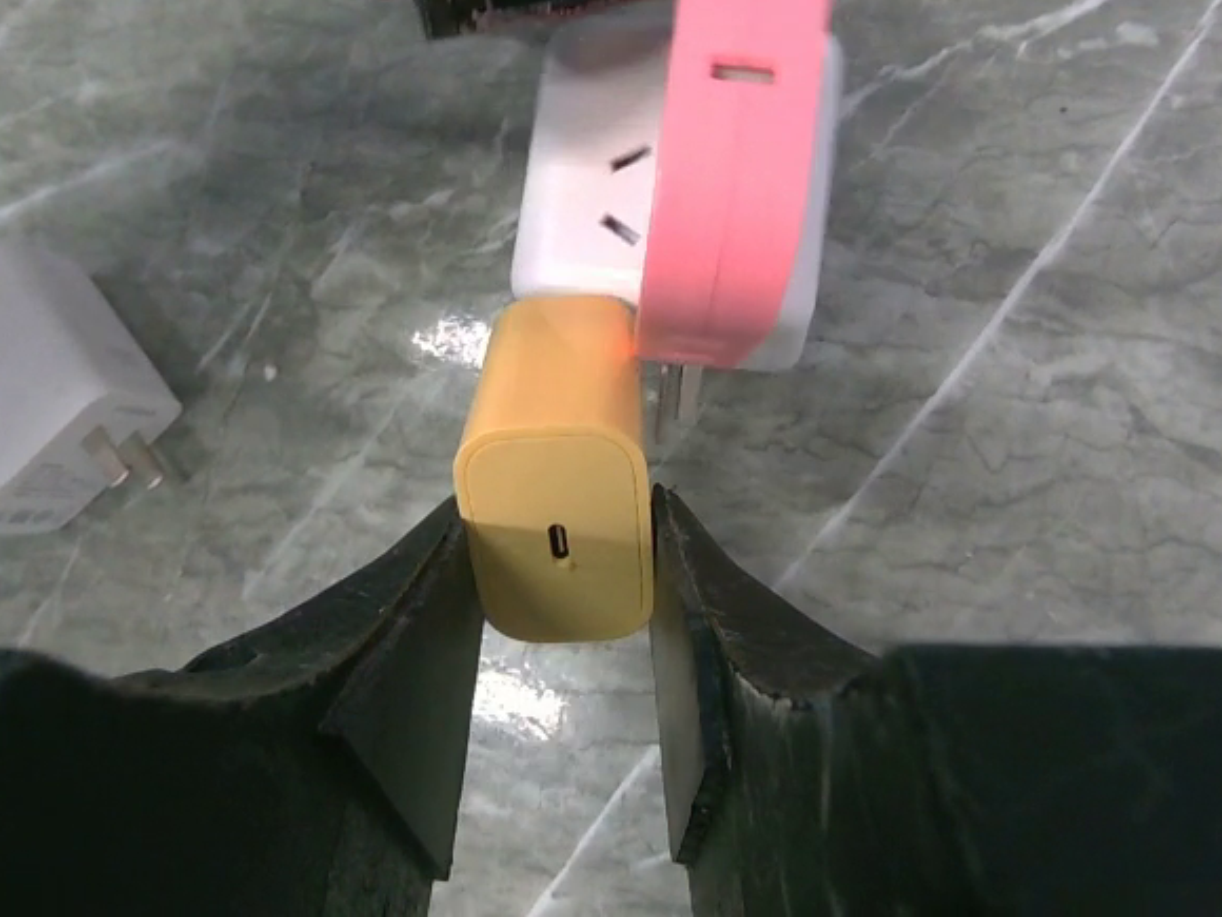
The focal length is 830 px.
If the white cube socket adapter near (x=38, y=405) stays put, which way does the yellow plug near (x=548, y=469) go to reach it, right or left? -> left
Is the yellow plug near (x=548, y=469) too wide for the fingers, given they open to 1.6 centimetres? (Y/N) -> Y
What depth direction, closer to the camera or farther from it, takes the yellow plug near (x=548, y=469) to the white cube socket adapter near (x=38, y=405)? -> farther
